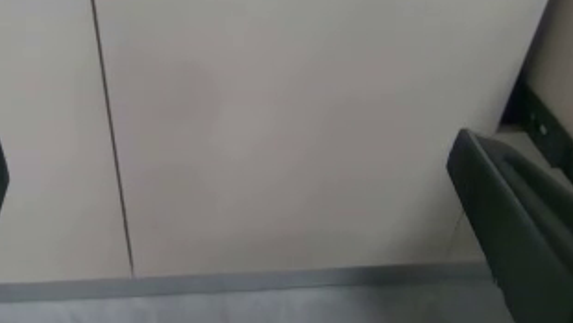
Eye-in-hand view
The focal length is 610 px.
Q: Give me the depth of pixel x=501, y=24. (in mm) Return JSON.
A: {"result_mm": 606}
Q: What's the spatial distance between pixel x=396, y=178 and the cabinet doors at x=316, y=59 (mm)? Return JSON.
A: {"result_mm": 199}
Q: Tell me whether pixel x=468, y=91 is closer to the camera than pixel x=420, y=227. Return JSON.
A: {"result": true}
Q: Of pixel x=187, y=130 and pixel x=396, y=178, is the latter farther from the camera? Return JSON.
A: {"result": true}
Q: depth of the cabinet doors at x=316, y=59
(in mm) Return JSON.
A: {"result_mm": 590}
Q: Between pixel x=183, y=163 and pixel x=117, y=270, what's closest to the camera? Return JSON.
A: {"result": "pixel x=183, y=163"}
